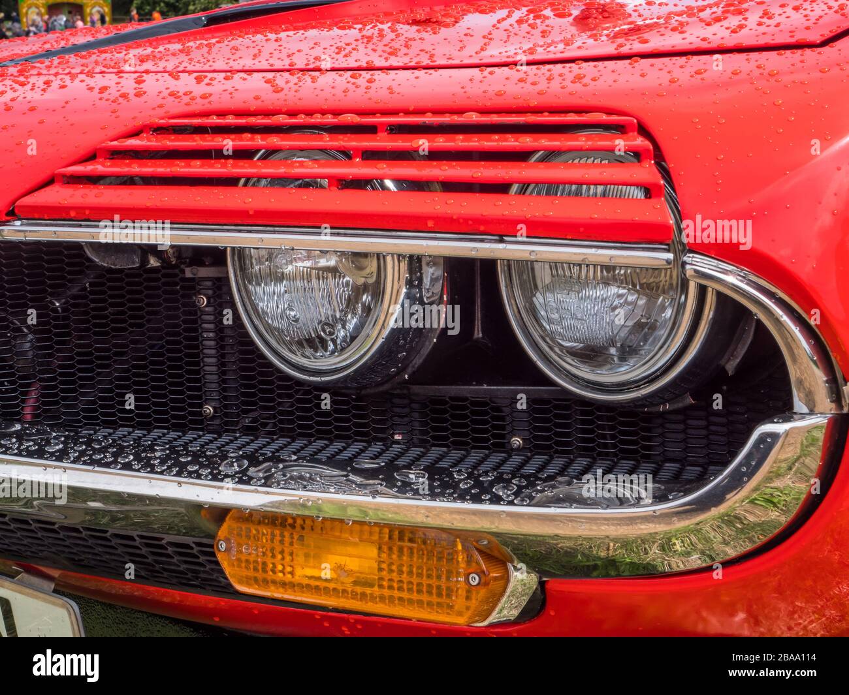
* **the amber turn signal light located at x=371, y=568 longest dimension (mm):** 199
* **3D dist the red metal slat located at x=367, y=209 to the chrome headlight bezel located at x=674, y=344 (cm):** 19.9
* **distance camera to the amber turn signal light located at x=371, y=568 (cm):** 85.9
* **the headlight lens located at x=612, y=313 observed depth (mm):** 831
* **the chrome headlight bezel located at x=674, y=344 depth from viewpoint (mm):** 807
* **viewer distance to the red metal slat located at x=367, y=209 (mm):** 824
